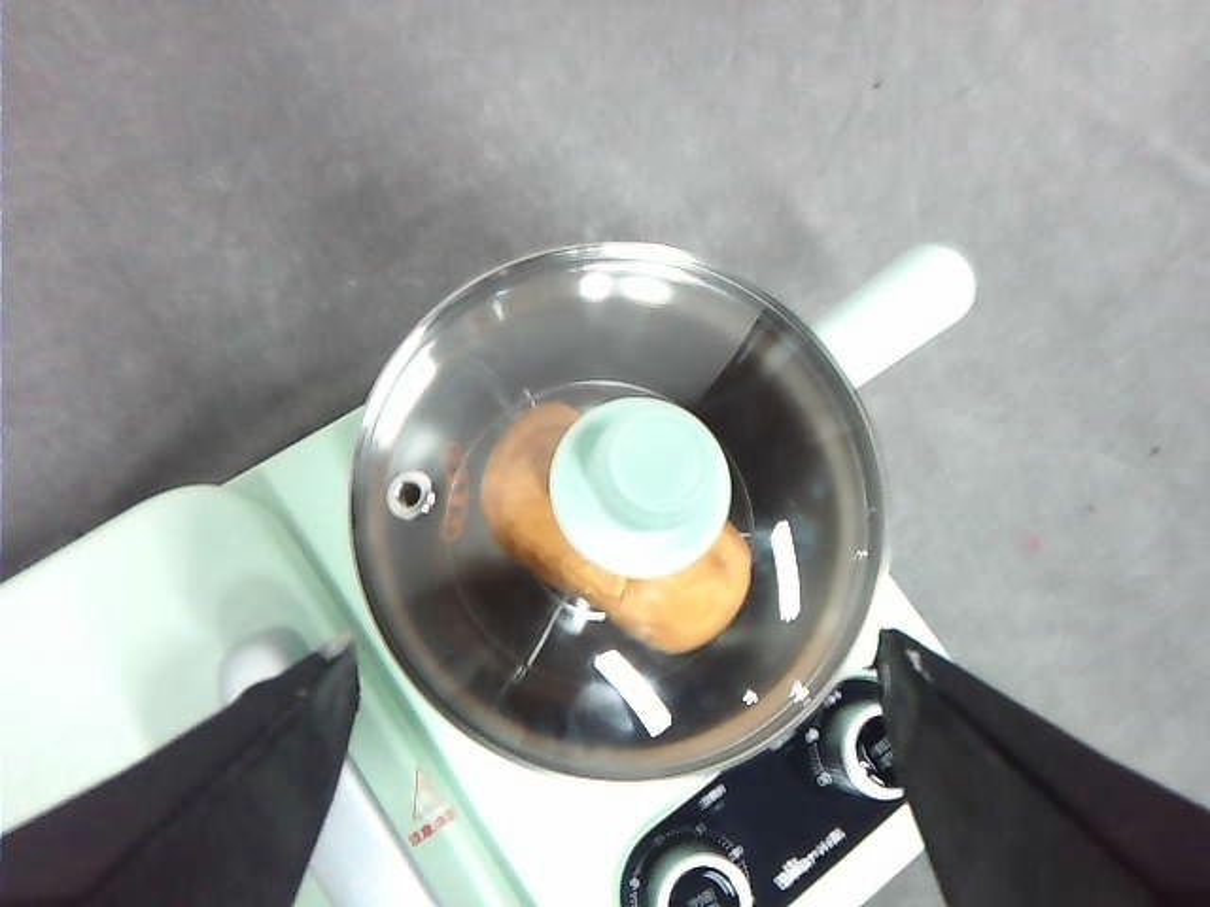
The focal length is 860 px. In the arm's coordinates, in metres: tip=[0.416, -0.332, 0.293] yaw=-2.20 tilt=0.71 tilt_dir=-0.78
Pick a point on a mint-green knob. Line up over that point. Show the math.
Mint-green knob: at (639, 480)
Going straight down, the gripper lands at: (550, 729)
Gap right in the image ≈ 0.012 m
Gap up in the image ≈ 0.051 m
Image right, in the arm's axes = (cos(yaw), sin(yaw)) = (cos(-2.20), sin(-2.20)) = (-0.589, -0.808)
Image up, in the arm's axes = (-sin(yaw), cos(yaw)) = (0.808, -0.589)
Move = gap right * image right + gap up * image up = 0.012 * (-0.589, -0.808) + 0.051 * (0.808, -0.589) = (0.034, -0.040) m
New position = tip + move = (0.416, -0.332) + (0.034, -0.040) = (0.450, -0.372) m
Distance to move = sqrt(0.034^2 + (-0.040)^2) = 0.052 m
Lined up to begin with (within 0.02 m)? 0.052 >= 0.02, so no
